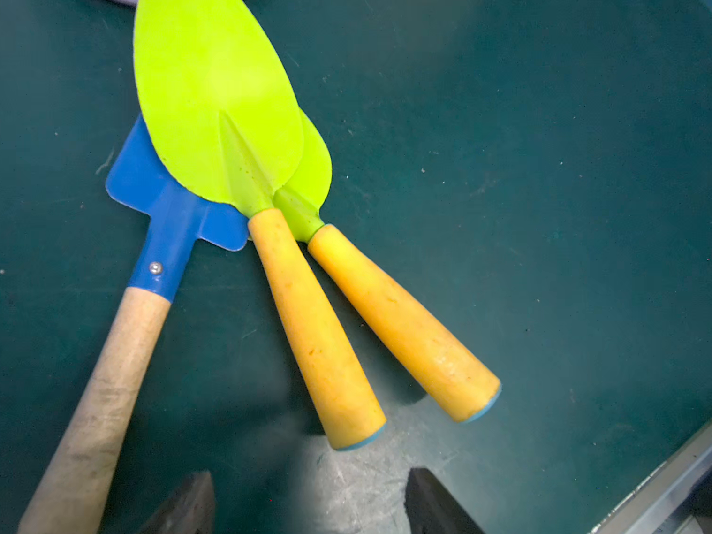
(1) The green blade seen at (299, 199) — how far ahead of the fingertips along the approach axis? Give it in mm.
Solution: 95
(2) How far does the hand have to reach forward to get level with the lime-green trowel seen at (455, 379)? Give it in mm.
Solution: 36
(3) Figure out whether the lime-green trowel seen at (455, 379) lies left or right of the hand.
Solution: right
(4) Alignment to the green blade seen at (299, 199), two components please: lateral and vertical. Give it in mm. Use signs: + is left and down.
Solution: (+6, -56)
